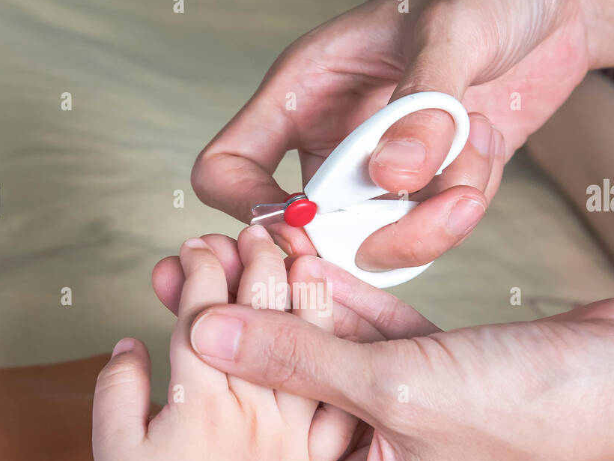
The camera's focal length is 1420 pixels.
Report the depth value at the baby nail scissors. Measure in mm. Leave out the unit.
444
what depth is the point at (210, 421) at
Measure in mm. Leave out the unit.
423
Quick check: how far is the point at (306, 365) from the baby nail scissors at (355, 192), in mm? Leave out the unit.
60
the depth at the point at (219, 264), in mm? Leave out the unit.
446
